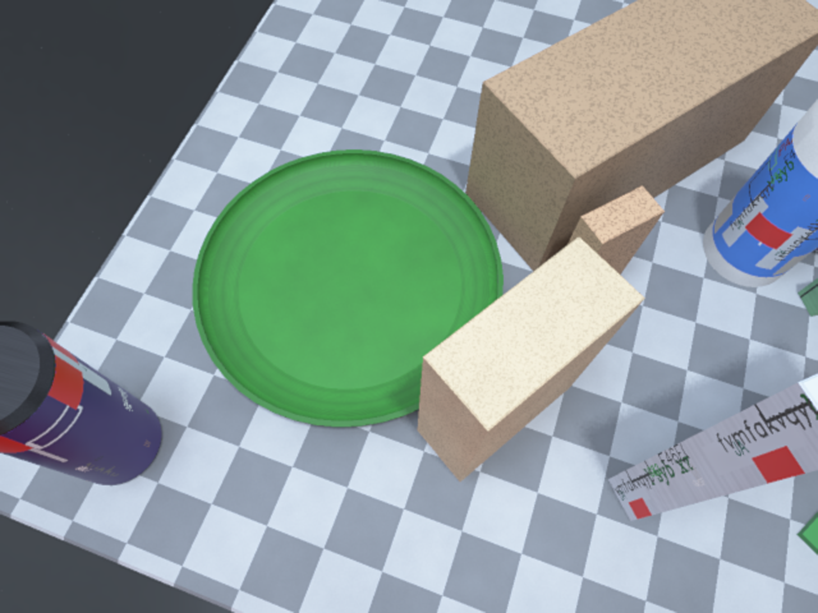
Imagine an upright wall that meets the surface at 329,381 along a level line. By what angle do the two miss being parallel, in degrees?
89
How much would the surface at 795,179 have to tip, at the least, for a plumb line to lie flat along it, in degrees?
0
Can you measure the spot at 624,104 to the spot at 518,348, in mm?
177
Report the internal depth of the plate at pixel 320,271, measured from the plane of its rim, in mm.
14
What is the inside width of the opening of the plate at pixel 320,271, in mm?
201
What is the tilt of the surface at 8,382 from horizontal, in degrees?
0
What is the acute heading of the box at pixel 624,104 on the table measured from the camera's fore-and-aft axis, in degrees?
55
